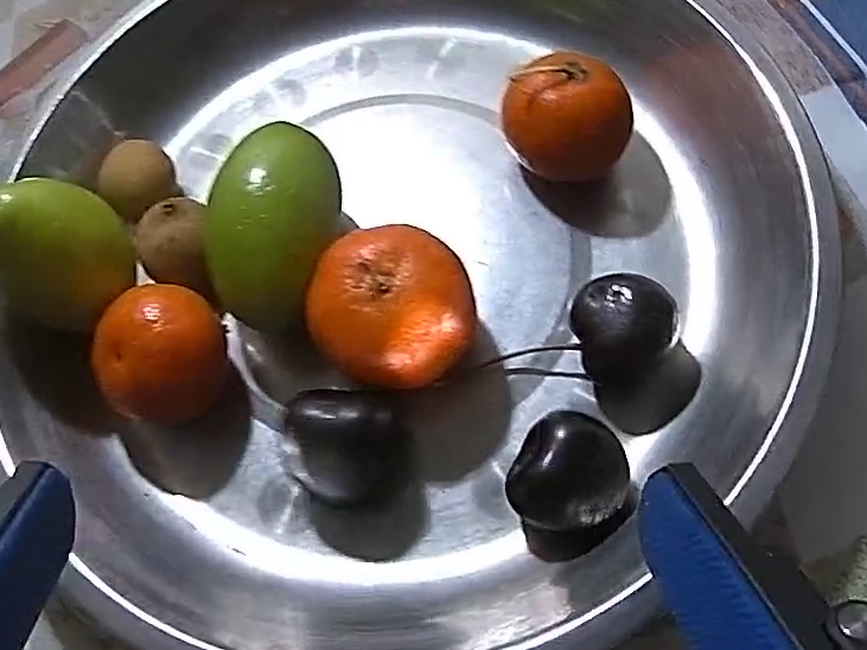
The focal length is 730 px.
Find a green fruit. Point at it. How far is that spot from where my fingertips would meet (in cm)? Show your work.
Where the fingertips would meet: at (356, 468), depth ≈ 12.9 cm
Green fruit: at (272, 220), depth ≈ 18.0 cm
Forward = object depth − fingertip depth = 18.0 − 12.9 = 5.1 cm
Right of the fingertips ≈ -2.1 cm
Down from the fingertips ≈ -4.8 cm
Straight-line distance = √(forward² + right² + down²) = √(5.1² + (-2.1)² + (-4.8)²) = 7.3 cm
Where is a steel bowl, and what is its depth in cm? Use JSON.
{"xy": [384, 27], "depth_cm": 24.3}
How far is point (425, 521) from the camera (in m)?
0.168
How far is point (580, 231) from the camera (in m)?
0.195
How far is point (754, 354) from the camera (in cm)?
15.2
